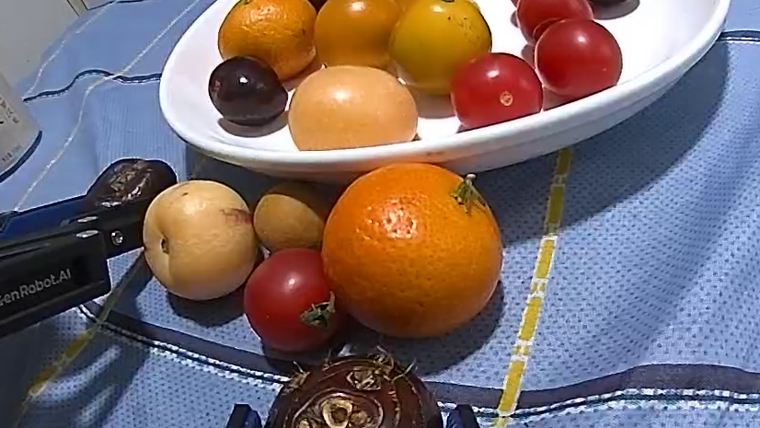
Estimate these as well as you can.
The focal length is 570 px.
[request] In normalised coordinates running from -1 at the right edge to +1 at the left edge, is the white plate located at <665, 34>'s horizontal coordinate positive or negative?
[reply] negative
[request] In a y-up frame laid over the photo, is the y component of the offset vector from the pale fruit located at <201, 250> toward the red tomato located at <579, 59> positive or negative?
[reply] positive
[request] If you tore the picture into two strips with a vertical tear separating the orange located at <409, 246> from the red tomato located at <579, 59>, which strip would the orange located at <409, 246> be on, the right or left strip?
[reply] left
[request] Which of the pale fruit located at <201, 250> or the red tomato located at <579, 59> would a wiper moving downward from the image's top border reach sooner?
[reply] the red tomato
[request] Is it wrong to say the red tomato located at <579, 59> isn't to the left of the orange located at <409, 246>?
[reply] no
